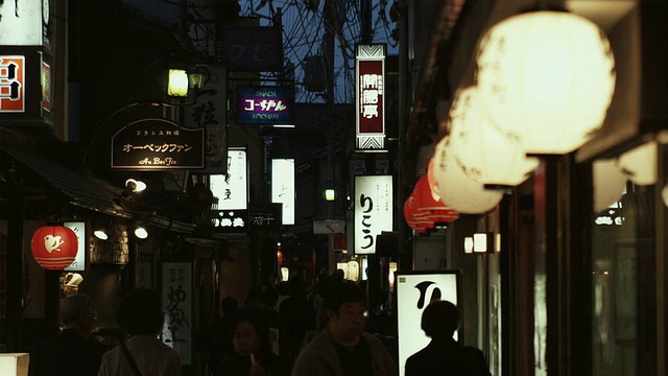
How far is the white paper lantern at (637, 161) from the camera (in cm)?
654.7
